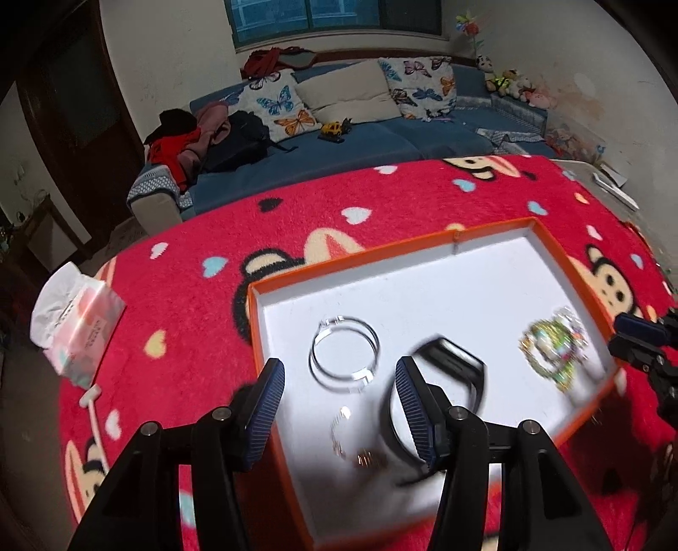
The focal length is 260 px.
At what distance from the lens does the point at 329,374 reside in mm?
179

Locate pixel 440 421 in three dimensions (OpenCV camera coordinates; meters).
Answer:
(0.033, 0.041, 0.073)

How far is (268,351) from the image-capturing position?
18.6 cm

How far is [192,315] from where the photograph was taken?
0.732 feet

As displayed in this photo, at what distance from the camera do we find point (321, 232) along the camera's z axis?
0.267m

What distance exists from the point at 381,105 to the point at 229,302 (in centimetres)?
163.6

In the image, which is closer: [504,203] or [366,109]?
[504,203]

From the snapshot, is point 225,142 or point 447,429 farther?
point 225,142

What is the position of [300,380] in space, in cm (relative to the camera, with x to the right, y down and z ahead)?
(-2.8, 6.1, 17.8)

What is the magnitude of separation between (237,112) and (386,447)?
1499 millimetres

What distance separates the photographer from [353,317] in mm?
202

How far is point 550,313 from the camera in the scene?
0.620ft

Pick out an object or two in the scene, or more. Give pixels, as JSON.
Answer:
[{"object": "tissue pack", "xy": [78, 314]}, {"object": "fine chain", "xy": [364, 460]}]

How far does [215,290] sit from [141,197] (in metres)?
0.966

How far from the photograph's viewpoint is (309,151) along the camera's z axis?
3.571 feet

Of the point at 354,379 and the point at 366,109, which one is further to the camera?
the point at 366,109

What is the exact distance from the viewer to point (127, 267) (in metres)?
0.279

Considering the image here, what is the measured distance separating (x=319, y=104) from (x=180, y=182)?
3.021 ft
